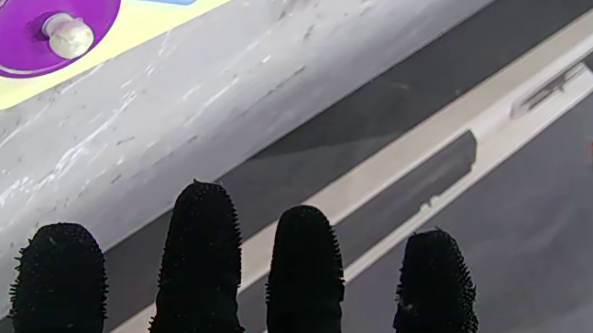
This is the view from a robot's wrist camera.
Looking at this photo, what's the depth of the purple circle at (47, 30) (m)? 0.162
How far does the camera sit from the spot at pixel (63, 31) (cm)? 16.1
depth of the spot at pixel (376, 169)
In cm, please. 59.9
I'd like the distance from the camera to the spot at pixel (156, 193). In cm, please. 43.3
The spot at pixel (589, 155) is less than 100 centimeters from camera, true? Yes.
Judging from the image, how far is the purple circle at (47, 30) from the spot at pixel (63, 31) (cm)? 0.6
